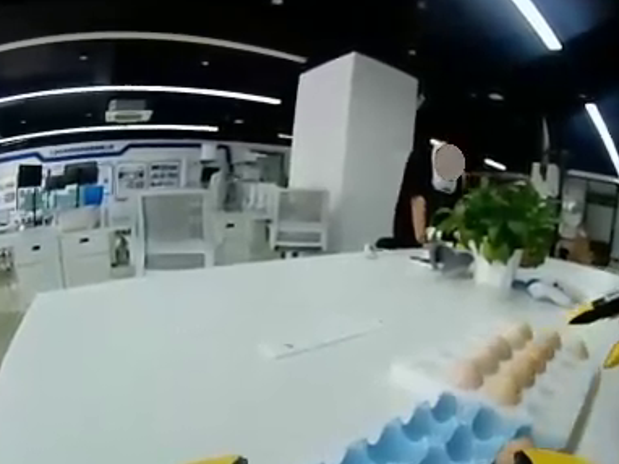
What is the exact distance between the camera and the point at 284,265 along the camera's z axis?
42.84 inches

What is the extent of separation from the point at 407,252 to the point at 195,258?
126.9 cm

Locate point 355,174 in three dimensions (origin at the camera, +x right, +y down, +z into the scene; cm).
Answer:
(46.1, -60.2, 352.3)

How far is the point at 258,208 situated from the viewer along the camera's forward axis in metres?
3.60

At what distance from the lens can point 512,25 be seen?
2.55 meters

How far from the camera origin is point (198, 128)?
675.9 centimetres

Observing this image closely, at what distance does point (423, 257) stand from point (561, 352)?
37.35 inches

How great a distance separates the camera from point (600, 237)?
4.80 metres

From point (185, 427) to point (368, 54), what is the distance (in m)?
3.88

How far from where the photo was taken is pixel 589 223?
5.02 m

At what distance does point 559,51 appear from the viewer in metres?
2.18

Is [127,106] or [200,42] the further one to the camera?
[127,106]

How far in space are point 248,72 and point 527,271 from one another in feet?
15.38

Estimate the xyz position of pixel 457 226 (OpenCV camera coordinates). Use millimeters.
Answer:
(435, -27, 953)

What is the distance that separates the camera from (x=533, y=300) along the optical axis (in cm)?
78.0

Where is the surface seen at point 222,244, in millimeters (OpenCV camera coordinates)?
(-664, 75, 2575)

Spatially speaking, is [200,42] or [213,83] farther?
[213,83]

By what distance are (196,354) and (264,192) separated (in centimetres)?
311.3

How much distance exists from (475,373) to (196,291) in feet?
2.12

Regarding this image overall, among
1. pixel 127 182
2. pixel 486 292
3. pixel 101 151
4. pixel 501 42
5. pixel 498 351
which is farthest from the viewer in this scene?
pixel 127 182

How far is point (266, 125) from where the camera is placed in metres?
6.75

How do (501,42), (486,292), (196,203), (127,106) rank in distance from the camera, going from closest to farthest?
(486,292), (196,203), (501,42), (127,106)

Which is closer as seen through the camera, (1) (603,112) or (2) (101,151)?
(1) (603,112)
